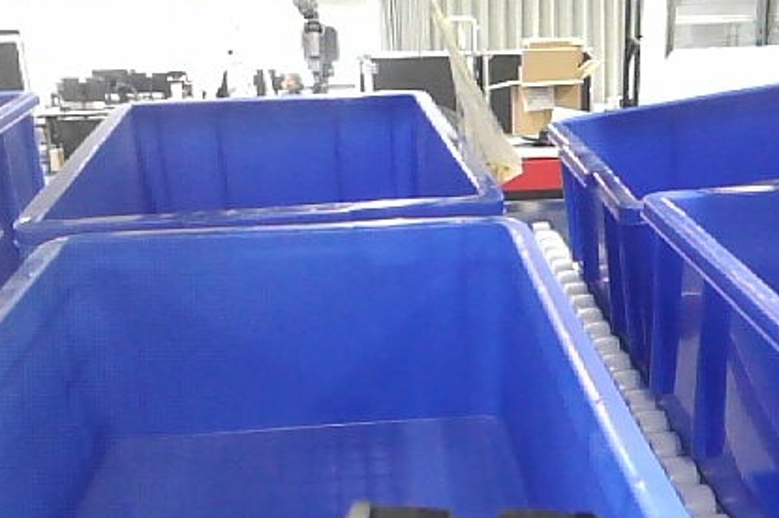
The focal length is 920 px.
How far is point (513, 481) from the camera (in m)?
0.618
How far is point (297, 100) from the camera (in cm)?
103.9
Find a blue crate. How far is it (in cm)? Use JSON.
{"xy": [290, 160], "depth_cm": 104.3}
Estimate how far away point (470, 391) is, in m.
0.687
